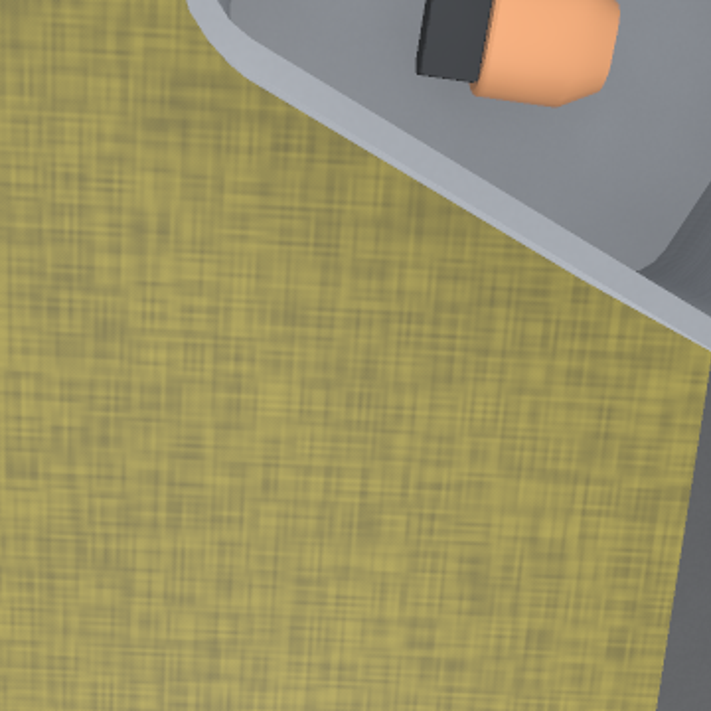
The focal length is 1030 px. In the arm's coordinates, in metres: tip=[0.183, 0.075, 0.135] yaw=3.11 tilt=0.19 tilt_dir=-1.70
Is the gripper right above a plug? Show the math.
Plug: pixel (520, 46)
Going straight down, the gripper lands at: (328, 372)
Gap right in the image ≈ 0.027 m
Gap up in the image ≈ 0.056 m
Image right, in the arm's axes = (cos(yaw), sin(yaw)) = (cos(3.11), sin(3.11)) = (-1.000, 0.032)
Image up, in the arm's axes = (-sin(yaw), cos(yaw)) = (-0.032, -1.000)
Move = gap right × image right + gap up × image up = 0.027 × (-1.000, 0.032) + 0.056 × (-0.032, -1.000) = (-0.029, -0.055) m
Target = tip + move = (0.183, 0.075) + (-0.029, -0.055) = (0.154, 0.020) m
Distance to move = √((-0.029)² + (-0.055)²) = 0.062 m
Lined up (within 0.02 m)? 0.062 ≥ 0.02, so no
